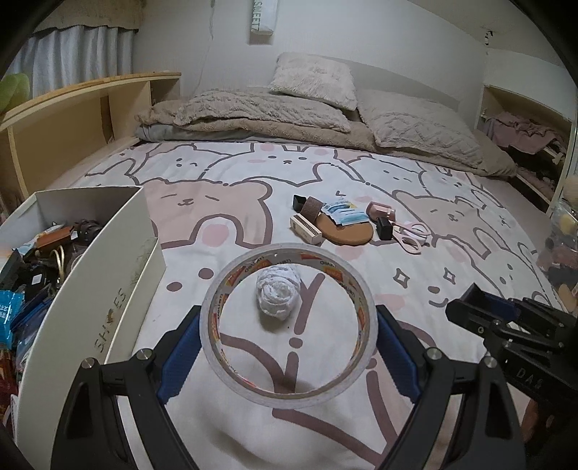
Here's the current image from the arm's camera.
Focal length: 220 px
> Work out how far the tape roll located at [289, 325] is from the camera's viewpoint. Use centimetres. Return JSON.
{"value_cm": 21.9}
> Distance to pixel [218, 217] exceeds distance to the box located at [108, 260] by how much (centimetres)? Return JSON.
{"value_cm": 22.7}
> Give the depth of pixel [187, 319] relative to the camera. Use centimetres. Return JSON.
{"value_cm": 9.5}
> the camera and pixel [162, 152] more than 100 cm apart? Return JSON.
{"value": false}
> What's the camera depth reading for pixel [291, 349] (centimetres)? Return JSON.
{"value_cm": 19.8}
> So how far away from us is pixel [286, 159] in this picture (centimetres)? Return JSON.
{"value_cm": 58.4}
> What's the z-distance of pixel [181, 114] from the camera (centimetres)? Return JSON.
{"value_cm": 65.3}
